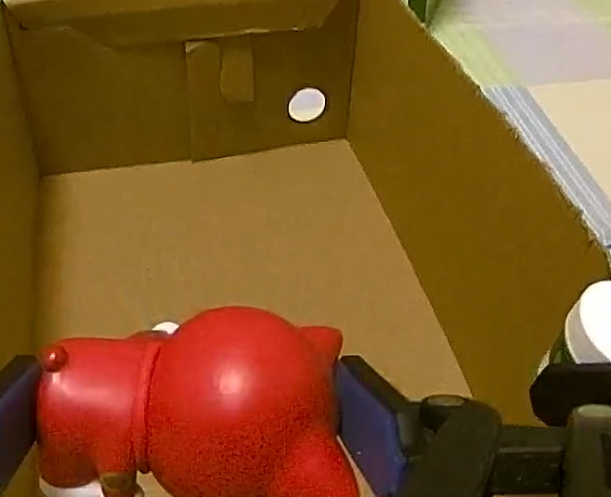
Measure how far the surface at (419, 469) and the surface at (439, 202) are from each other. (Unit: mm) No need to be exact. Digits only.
261
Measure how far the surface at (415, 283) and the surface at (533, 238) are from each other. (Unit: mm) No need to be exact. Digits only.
122
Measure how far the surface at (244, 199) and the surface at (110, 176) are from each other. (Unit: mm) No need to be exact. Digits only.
86
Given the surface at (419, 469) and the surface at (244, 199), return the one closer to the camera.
surface at (419, 469)
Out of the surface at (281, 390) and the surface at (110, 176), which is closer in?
surface at (281, 390)
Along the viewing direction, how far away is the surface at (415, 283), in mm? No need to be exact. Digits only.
372
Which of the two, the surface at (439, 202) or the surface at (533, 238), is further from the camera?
surface at (439, 202)
